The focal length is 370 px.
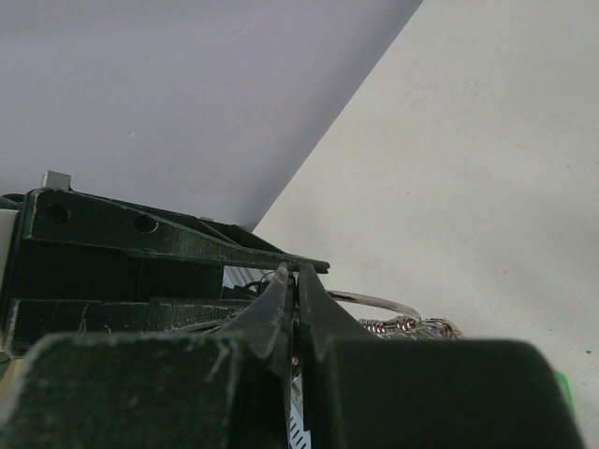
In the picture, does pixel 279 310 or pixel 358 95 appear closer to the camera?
pixel 279 310

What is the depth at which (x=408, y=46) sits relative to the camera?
0.723 meters

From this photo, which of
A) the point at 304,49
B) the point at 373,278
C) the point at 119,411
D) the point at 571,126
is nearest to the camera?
the point at 119,411

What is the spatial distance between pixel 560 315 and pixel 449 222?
0.175 m

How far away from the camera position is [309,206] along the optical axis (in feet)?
2.401

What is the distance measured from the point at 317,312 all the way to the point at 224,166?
74.1 centimetres

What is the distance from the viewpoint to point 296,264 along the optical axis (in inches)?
5.54

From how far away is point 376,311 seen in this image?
0.526 m

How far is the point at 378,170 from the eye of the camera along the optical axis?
2.094 ft

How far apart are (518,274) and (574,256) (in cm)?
5.6

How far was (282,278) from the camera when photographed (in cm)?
12.1

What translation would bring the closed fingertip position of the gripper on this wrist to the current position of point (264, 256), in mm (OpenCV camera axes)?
(-15, -5, 10)

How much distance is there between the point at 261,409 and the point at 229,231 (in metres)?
0.164

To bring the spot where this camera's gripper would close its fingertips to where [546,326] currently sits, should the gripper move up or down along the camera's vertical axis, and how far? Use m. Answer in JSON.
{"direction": "down", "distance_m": 0.087}

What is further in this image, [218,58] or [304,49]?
[304,49]

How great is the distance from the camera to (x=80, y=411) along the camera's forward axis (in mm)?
30

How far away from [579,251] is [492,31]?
1.323 ft

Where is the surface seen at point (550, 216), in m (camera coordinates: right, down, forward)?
(0.289, -0.012, 0.417)

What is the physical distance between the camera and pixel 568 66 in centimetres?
47.7

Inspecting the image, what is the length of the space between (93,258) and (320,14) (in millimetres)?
732

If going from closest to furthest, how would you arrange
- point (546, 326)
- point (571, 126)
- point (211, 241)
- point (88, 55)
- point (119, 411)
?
1. point (119, 411)
2. point (211, 241)
3. point (546, 326)
4. point (571, 126)
5. point (88, 55)

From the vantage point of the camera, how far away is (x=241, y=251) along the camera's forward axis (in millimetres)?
159

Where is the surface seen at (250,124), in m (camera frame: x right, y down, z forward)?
(-0.108, -0.218, 0.775)

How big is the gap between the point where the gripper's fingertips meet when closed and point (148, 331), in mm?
68

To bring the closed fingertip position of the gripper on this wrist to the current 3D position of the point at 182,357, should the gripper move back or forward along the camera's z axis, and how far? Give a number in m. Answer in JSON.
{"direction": "back", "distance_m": 0.116}

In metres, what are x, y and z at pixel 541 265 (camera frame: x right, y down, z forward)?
(0.269, 0.043, 0.404)

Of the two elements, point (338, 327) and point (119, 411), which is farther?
point (338, 327)
